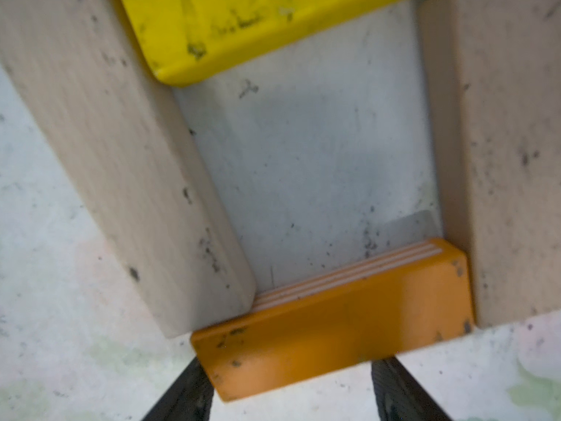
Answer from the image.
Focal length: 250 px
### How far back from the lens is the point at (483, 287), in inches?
2.8 in

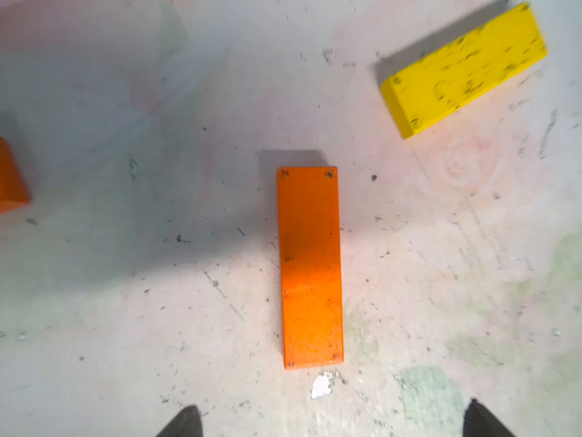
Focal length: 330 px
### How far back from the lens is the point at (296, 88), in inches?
6.5 in

